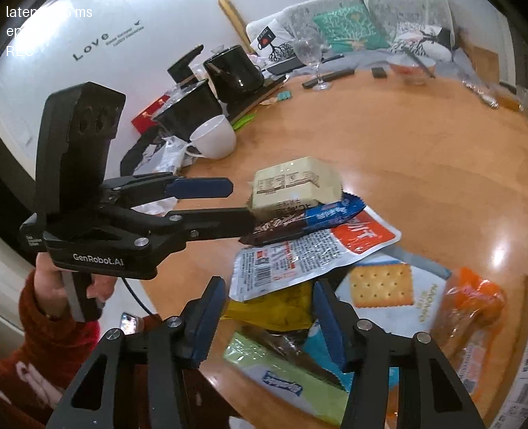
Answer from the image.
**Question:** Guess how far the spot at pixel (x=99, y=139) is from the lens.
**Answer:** 0.114 meters.

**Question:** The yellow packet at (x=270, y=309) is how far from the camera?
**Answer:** 0.150 meters.

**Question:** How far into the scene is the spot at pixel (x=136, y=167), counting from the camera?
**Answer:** 1.183 meters.

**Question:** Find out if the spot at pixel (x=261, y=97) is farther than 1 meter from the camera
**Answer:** No.

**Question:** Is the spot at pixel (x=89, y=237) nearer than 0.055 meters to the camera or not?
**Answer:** No.

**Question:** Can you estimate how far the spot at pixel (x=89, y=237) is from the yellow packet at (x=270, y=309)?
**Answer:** 0.133 meters.

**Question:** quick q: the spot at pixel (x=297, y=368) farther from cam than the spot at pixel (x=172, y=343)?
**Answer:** Yes.

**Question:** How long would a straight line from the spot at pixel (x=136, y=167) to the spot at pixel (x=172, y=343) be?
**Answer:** 1.418 meters.

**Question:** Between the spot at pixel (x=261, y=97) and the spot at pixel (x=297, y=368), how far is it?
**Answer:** 0.579 meters.

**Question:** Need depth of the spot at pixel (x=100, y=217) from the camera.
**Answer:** 0.102 meters.

